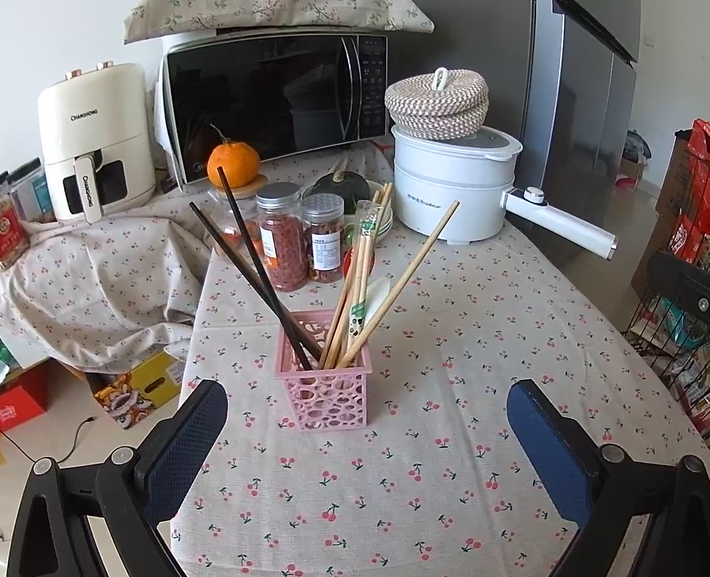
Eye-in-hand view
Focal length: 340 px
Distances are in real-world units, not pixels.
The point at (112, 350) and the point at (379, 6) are 87.7 cm apart.
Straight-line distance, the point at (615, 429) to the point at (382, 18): 78.8 cm.
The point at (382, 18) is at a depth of 51.5 cm.
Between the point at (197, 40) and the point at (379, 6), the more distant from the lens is the point at (379, 6).
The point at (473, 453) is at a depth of 28.7 cm.
